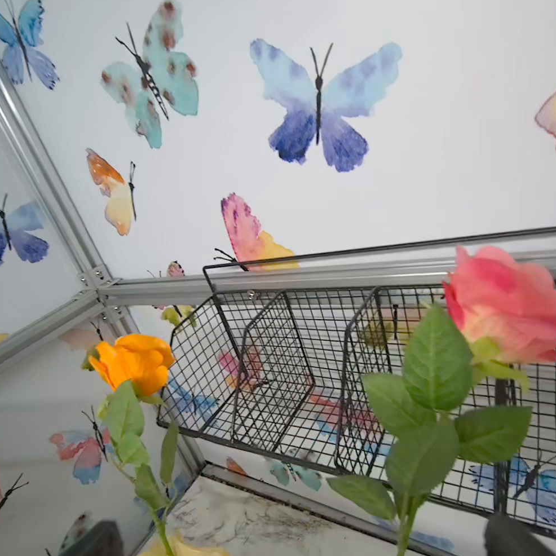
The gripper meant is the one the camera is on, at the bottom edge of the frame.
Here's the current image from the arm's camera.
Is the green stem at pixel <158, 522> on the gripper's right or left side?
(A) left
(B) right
A
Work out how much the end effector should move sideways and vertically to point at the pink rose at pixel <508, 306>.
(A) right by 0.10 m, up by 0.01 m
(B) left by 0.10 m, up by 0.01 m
A
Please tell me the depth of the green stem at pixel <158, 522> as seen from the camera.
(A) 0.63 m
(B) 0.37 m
B
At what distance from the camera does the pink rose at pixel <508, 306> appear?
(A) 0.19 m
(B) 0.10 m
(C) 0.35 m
A
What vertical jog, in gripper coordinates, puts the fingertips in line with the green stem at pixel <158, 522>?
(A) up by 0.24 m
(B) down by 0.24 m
B
